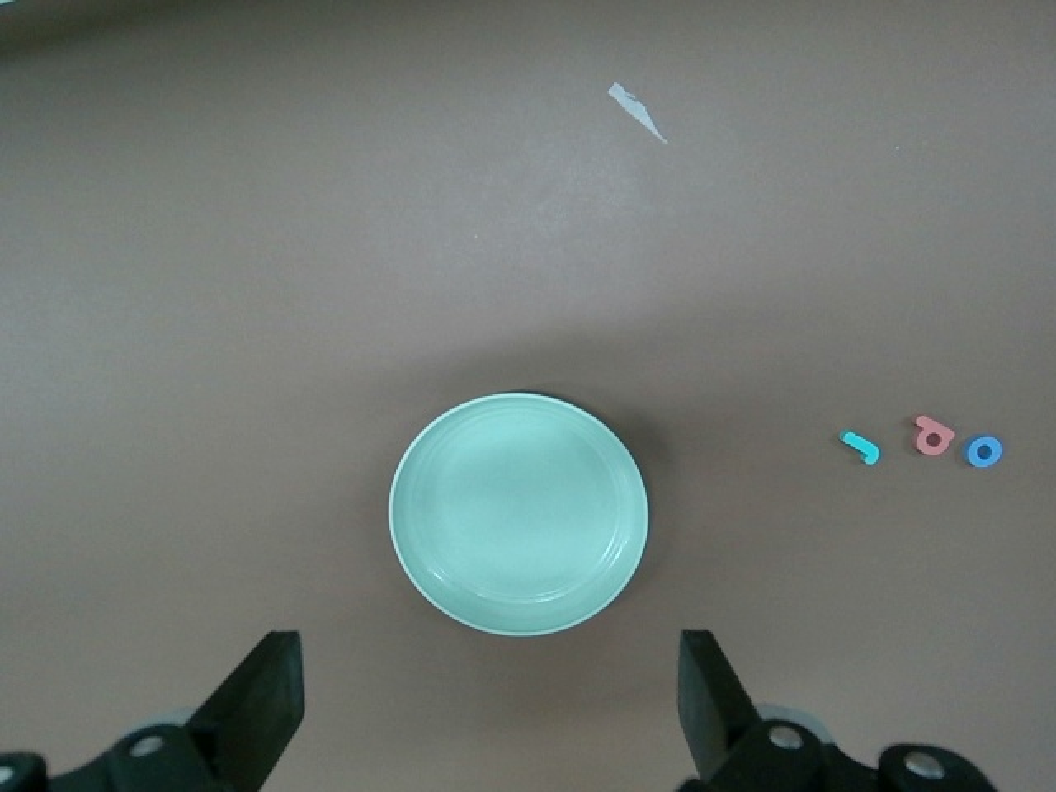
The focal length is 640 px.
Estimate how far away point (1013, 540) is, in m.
0.500
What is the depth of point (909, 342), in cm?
47.3
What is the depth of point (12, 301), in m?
0.493
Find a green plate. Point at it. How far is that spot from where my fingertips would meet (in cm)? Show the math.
Where the fingertips would meet: at (492, 645), depth ≈ 16.4 cm
Green plate: at (518, 507), depth ≈ 50.2 cm
Ahead = object depth − fingertip depth = 50.2 − 16.4 = 33.8 cm
Right of the fingertips ≈ -0.1 cm
Down from the fingertips ≈ 1.9 cm
Total distance = √(ahead² + right² + down²) = √(33.8² + (-0.1)² + 1.9²) = 33.9 cm
